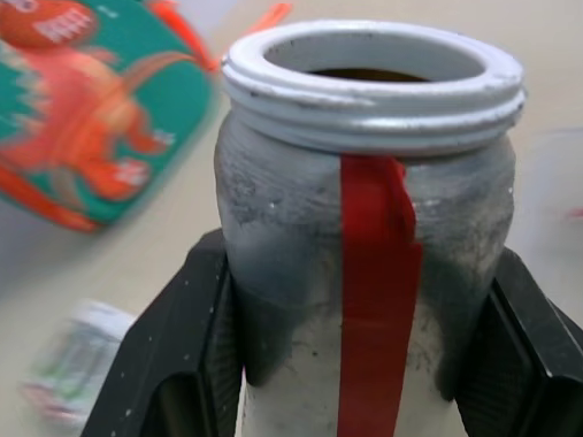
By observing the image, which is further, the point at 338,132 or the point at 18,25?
the point at 18,25

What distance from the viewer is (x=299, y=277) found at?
0.198 feet

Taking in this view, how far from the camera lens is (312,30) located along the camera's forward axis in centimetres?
6.9

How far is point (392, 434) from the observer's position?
2.91 inches

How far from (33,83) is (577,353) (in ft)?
1.548

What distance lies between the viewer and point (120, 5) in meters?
0.458

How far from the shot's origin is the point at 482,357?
0.228ft

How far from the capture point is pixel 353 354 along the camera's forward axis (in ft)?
0.209

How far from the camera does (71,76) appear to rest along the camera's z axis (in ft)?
1.399

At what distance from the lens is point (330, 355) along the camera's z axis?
0.065m

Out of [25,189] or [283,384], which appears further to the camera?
[25,189]

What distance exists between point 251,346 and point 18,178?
0.430m

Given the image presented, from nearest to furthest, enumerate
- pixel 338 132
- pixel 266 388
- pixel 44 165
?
pixel 338 132 < pixel 266 388 < pixel 44 165

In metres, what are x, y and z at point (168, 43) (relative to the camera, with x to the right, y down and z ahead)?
(-0.127, -0.182, 0.469)

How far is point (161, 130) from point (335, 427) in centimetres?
42.6

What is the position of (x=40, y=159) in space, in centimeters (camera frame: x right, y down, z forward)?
(-22.7, -5.4, 41.8)

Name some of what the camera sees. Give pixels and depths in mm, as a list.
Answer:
- silvery jar (368, 262): 57 mm

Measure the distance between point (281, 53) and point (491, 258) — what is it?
0.141 ft
